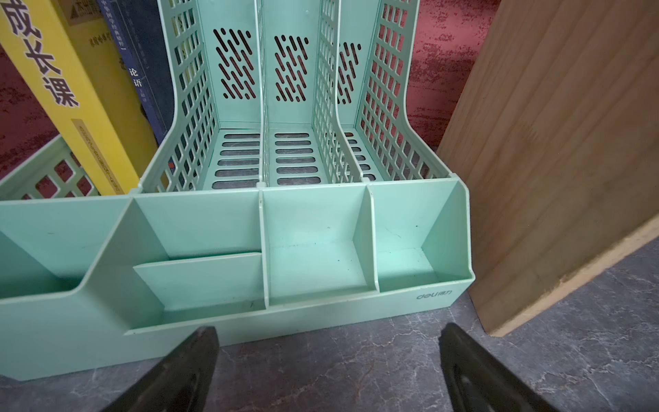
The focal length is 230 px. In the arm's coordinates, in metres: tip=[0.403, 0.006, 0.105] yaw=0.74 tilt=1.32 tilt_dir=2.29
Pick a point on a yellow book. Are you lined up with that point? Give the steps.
Yellow book: at (56, 37)
Spot straight below the gripper: (314, 394)
Error right in the image ≈ -0.178 m
Error up in the image ≈ 0.138 m
Image right, in the arm's axes = (cos(yaw), sin(yaw)) = (cos(0.74), sin(0.74)) = (0.738, 0.674)
Image up, in the arm's axes = (-sin(yaw), cos(yaw)) = (-0.674, 0.738)
Move = error right × image right + error up × image up = -0.178 × (0.738, 0.674) + 0.138 × (-0.674, 0.738) = (-0.224, -0.018) m
Goal = tip + move = (0.403, 0.006) + (-0.224, -0.018) = (0.179, -0.012) m
Distance to move = √((-0.224)² + (-0.018)²) = 0.225 m
Lined up (within 0.02 m)? 0.225 ≥ 0.02, so no
